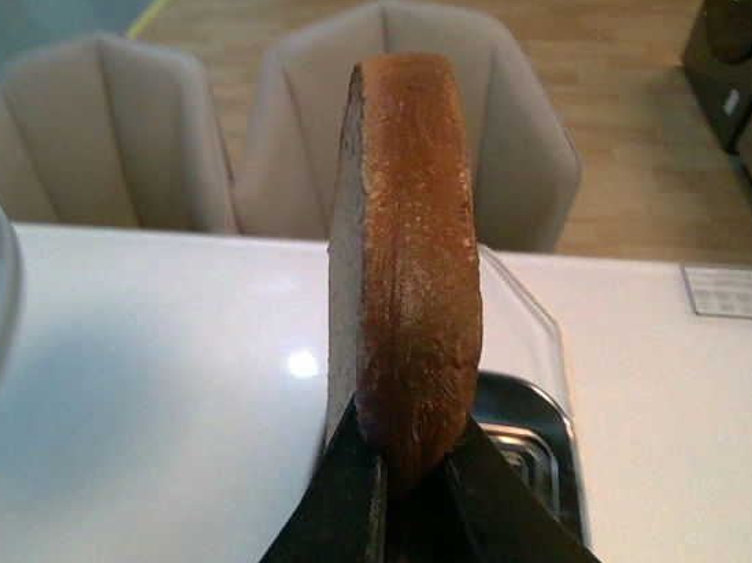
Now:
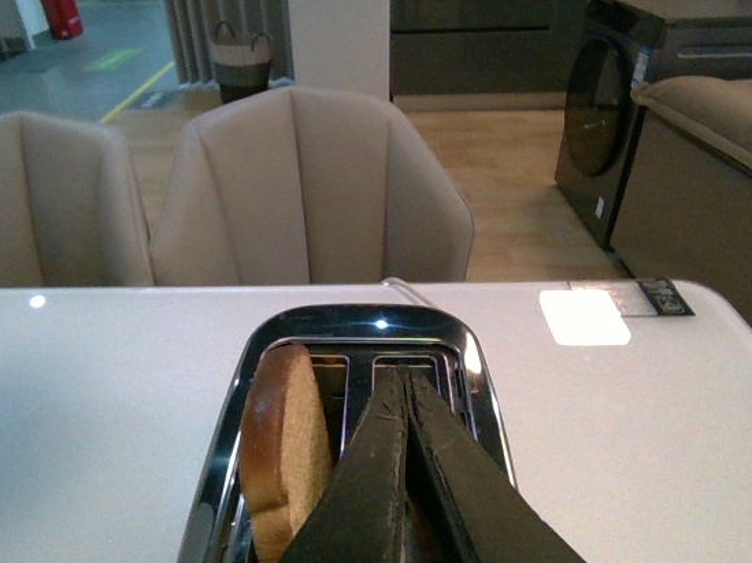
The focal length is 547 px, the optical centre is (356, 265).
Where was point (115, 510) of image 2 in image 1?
[209, 486]
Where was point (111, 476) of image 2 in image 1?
[204, 450]
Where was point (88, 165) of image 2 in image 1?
[168, 98]
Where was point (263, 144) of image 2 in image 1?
[351, 73]
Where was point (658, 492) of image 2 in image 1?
[747, 538]
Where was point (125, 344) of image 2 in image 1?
[212, 303]
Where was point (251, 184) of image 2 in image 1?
[336, 118]
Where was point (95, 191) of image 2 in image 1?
[177, 126]
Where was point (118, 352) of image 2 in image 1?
[206, 312]
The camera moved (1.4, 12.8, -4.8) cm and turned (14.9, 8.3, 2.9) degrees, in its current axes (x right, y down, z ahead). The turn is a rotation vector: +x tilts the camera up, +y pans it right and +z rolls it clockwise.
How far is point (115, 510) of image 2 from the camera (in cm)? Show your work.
In image 1: (209, 486)
Lens distortion: small
With the camera's turn undone = (209, 486) rotated by (-14.9, -8.3, -2.9) degrees = (105, 707)
Parallax in y = 707 − 510 = 197 px
Pixels from centre = 707 − 265 = 442 px
Depth = (focal length × move down − pixels from centre × move ahead) / parallax = (547 × 12.8 − 442 × (-4.8)) / 197 = (7001.6 − (-2121.6)) / 197 = 9123.2 / 197 = 46.3 cm
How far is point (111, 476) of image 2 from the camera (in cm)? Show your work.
In image 1: (204, 450)
Lens distortion: small
With the camera's turn undone = (204, 450) rotated by (-14.9, -8.3, -2.9) degrees = (100, 657)
Parallax in y = 657 − 476 = 181 px
Pixels from centre = 657 − 265 = 392 px
Depth = (focal length × move down − pixels from centre × move ahead) / parallax = (547 × 12.8 − 392 × (-4.8)) / 181 = (7001.6 − (-1881.6)) / 181 = 8883.2 / 181 = 49.1 cm
